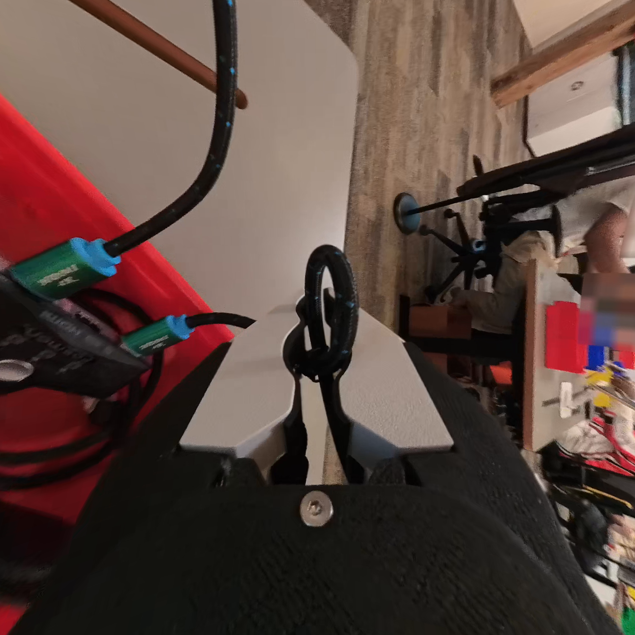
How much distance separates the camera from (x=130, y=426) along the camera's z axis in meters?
0.199

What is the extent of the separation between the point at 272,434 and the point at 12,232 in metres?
0.226

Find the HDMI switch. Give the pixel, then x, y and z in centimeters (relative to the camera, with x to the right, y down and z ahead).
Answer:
[53, 345], at (-11.8, 1.2, 12.6)

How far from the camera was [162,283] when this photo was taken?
0.162 metres

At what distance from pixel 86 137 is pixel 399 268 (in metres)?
1.603

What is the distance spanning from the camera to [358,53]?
143.3cm

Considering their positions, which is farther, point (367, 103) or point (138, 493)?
point (367, 103)

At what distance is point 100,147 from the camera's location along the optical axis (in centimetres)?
21.1

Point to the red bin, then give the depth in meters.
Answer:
(39,212), 0.167 meters

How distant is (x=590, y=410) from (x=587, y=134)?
3.024 metres

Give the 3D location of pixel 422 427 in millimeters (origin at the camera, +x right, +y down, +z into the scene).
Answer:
(26, 27, 68)

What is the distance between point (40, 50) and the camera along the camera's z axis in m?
0.190

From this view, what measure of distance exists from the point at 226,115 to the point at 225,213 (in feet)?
0.621

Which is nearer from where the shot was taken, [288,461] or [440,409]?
[440,409]

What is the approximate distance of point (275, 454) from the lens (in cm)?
7.2

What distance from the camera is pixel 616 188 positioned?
116.5 centimetres

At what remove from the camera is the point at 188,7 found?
0.250 m

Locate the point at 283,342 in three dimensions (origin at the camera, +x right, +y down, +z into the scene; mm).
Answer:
(-12, 9, 96)

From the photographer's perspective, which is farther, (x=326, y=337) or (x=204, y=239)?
(x=204, y=239)
